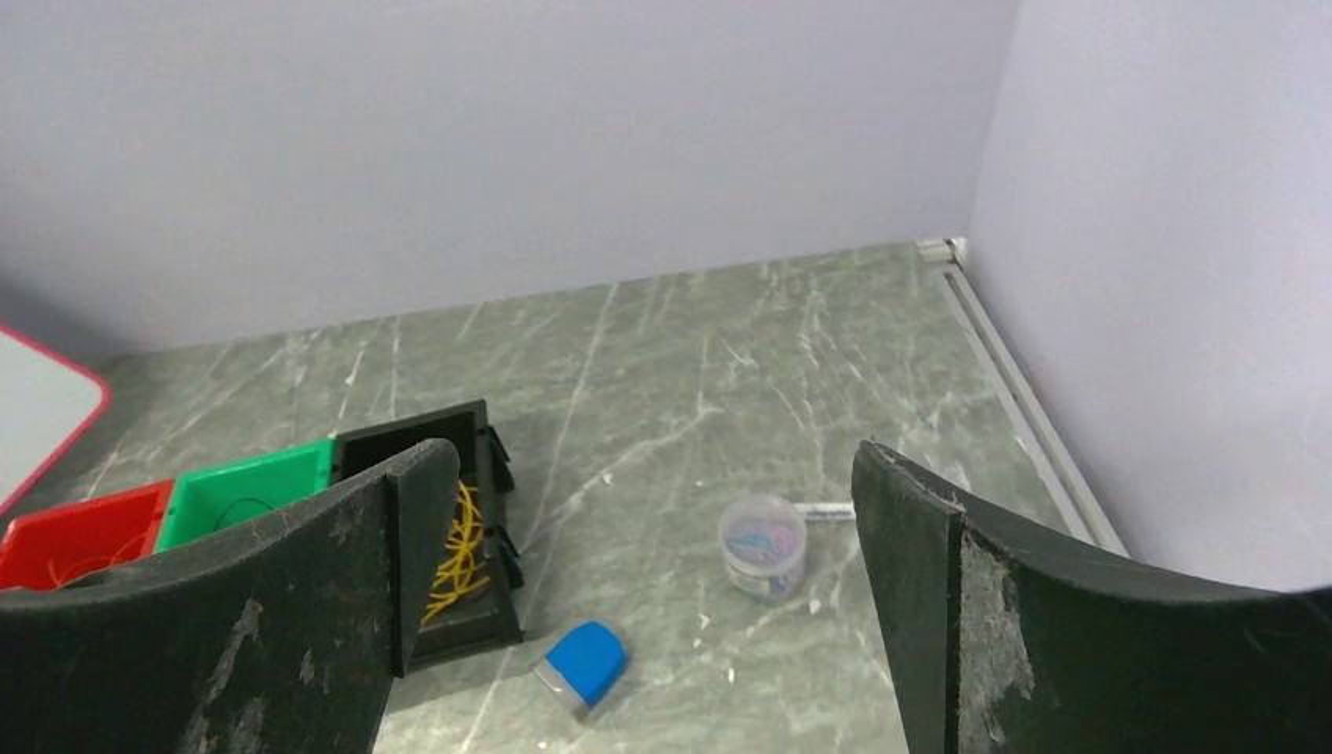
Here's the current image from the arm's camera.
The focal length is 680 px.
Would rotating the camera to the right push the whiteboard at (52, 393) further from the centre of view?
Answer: Yes.
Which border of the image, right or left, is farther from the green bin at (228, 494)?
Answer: Right.
